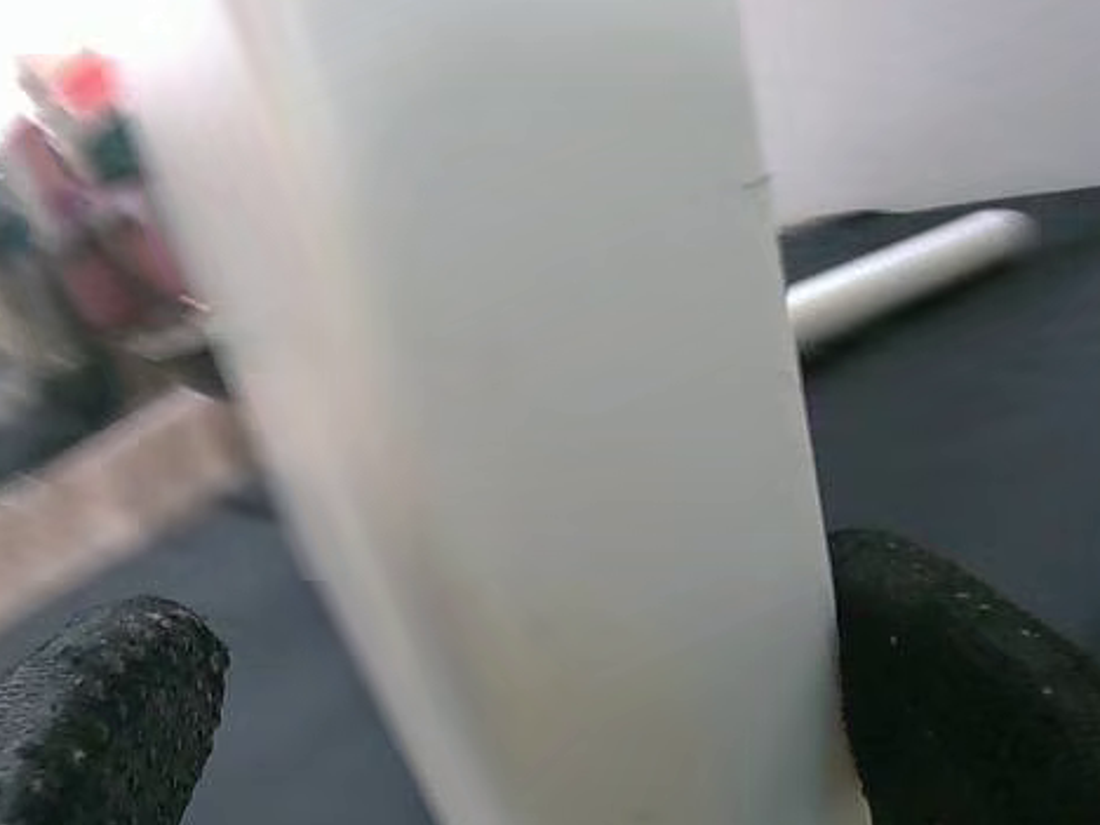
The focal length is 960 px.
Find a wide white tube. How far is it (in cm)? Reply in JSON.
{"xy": [913, 271], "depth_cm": 47.1}
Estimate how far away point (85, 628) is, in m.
0.09
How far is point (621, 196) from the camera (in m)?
0.07
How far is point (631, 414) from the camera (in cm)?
7.3
